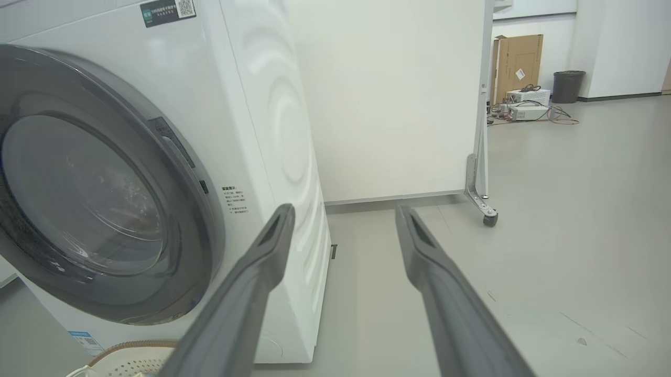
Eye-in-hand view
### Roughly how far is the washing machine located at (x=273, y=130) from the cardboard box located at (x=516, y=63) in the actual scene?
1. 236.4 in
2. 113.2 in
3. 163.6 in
2

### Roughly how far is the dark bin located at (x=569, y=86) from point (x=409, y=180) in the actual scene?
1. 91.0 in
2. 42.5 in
1

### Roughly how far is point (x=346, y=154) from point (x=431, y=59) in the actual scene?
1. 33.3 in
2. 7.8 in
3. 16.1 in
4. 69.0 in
3

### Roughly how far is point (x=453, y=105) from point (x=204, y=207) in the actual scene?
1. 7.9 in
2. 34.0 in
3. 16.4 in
2

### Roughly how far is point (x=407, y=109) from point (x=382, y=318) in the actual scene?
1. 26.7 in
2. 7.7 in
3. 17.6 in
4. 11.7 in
1

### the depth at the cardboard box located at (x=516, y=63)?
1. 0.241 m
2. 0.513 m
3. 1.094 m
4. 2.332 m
4

